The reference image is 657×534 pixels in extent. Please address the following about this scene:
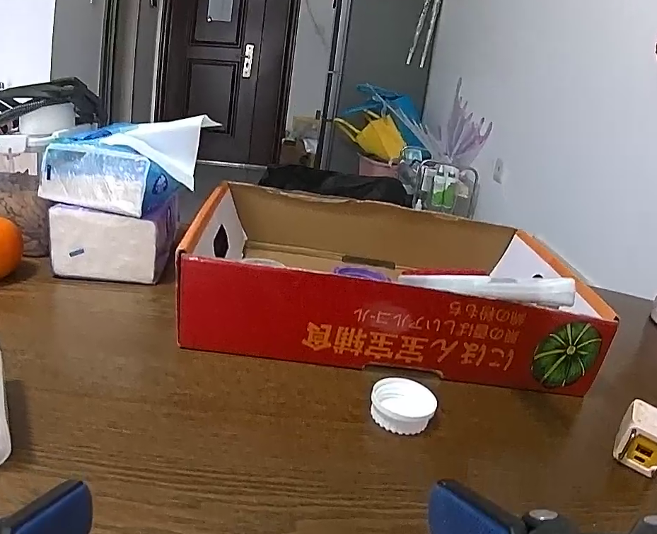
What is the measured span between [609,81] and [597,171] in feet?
0.83

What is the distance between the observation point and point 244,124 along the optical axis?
182.37 inches

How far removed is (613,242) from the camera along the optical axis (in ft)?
3.85

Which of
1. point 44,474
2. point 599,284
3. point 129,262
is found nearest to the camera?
point 44,474

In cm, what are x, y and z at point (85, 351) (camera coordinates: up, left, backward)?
(-5.4, 16.5, -33.2)

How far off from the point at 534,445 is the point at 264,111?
460.6 centimetres

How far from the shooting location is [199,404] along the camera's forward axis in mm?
300

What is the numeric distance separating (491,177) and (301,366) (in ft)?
5.88

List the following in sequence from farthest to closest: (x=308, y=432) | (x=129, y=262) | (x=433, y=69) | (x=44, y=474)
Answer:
(x=433, y=69) → (x=129, y=262) → (x=308, y=432) → (x=44, y=474)

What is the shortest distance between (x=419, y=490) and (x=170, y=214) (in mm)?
334

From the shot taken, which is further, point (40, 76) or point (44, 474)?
point (40, 76)

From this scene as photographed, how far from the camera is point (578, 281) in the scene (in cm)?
43.3

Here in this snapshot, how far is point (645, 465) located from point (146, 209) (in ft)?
1.42

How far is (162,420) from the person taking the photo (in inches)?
11.06

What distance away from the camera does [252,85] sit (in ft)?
14.82

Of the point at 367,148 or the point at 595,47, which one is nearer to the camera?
the point at 595,47

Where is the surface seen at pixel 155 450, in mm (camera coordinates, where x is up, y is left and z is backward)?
(-96, 91, -257)

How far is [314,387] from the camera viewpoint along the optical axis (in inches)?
13.36

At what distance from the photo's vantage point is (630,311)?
0.63 meters

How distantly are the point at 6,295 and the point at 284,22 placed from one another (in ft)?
14.86

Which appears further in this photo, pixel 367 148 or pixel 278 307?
pixel 367 148

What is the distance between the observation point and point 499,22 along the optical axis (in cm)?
196.3

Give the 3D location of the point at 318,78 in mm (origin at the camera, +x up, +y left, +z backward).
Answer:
(1697, 52, -4537)
